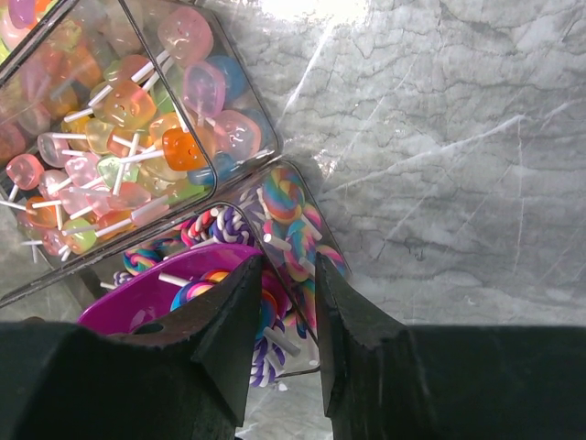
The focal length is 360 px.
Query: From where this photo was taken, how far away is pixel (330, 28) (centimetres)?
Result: Roughly 15 cm.
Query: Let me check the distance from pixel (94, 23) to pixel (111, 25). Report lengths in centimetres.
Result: I'd say 1 cm.
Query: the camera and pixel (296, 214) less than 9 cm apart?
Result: nope
